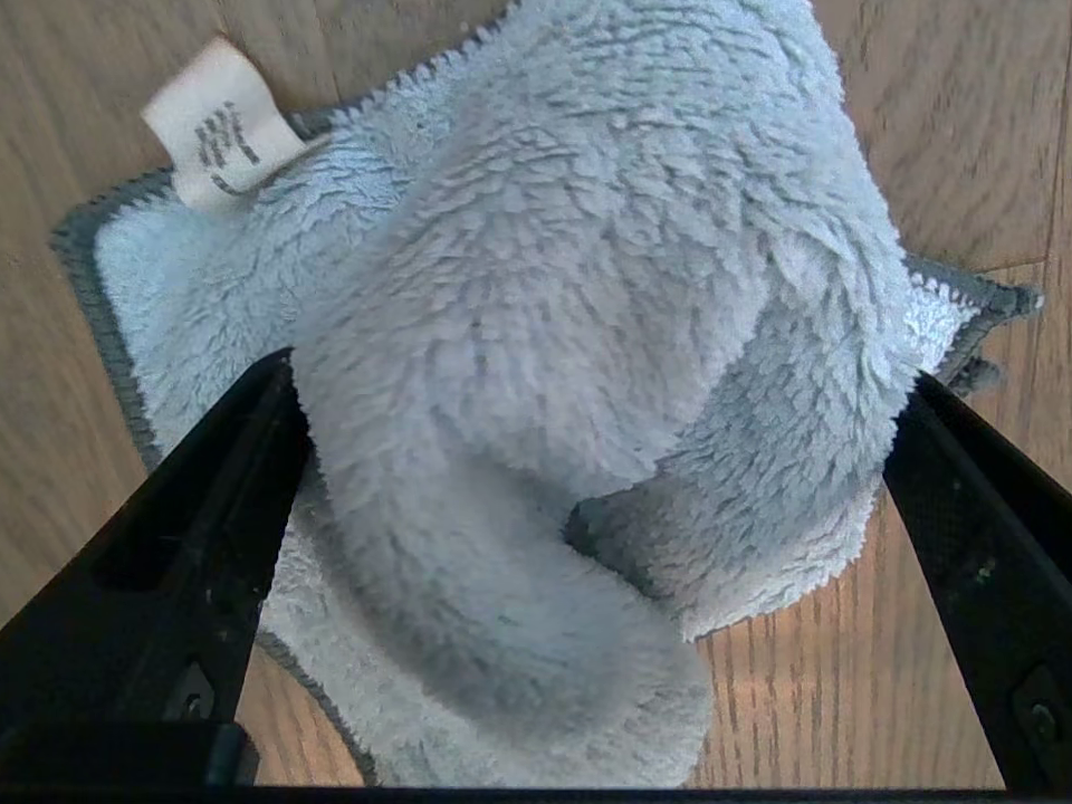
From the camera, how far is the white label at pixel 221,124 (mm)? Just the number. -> 113
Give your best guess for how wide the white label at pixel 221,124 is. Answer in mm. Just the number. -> 20
